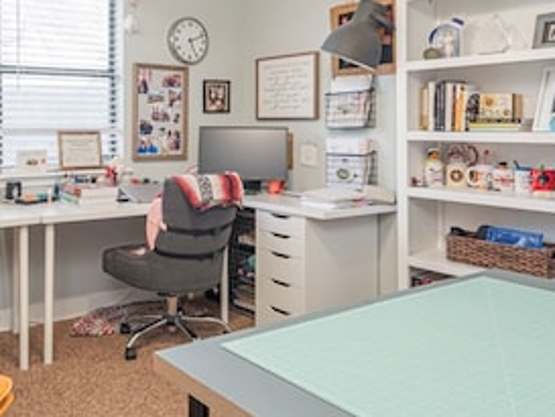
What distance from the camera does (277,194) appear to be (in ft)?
12.0

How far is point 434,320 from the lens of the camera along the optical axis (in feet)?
4.29

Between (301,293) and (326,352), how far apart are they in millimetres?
2025

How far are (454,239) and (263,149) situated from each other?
118 centimetres

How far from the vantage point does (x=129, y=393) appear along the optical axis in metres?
2.57

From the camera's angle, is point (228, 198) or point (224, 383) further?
point (228, 198)

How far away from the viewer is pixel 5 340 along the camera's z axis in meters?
3.05

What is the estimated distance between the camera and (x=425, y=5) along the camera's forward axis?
10.3 feet

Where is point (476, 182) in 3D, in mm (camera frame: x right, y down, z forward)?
(903, -148, 3089)

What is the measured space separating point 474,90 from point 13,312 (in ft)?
8.87

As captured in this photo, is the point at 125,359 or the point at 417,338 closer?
the point at 417,338

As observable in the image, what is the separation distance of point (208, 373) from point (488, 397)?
41 centimetres

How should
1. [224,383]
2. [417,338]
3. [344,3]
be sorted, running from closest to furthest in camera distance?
[224,383]
[417,338]
[344,3]

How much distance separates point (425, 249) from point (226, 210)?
1.07 metres

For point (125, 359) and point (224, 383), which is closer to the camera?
point (224, 383)

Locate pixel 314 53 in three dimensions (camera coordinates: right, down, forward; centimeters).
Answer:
(21, -98, 375)

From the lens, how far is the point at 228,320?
3575mm

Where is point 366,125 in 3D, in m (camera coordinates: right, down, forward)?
(0.48, -0.49, 3.54)

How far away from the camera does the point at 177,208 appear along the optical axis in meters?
2.77

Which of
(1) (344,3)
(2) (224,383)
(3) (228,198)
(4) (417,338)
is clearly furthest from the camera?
(1) (344,3)

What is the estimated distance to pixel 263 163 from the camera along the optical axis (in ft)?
12.1

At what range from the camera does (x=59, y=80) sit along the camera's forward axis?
131 inches

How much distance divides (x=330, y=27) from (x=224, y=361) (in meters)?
2.94
